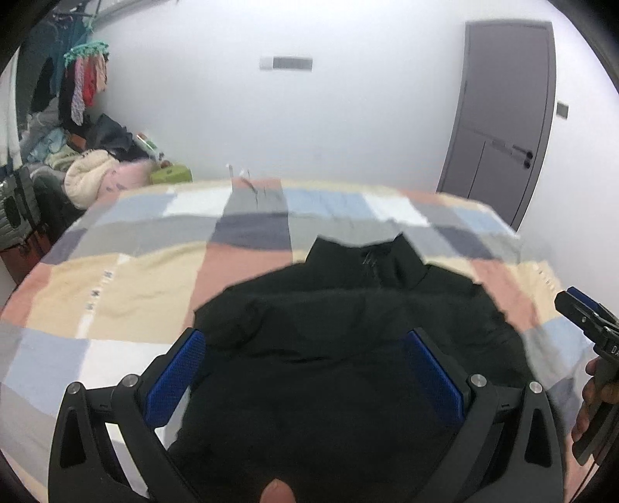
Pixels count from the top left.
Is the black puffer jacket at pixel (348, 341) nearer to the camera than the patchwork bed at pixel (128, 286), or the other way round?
the black puffer jacket
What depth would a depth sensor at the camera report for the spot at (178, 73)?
1.065 metres
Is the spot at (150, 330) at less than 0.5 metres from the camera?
yes
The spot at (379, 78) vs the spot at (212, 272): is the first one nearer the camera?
no
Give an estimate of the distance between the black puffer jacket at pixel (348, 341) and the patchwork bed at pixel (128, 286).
0.412 metres
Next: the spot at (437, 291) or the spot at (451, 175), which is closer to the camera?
the spot at (437, 291)
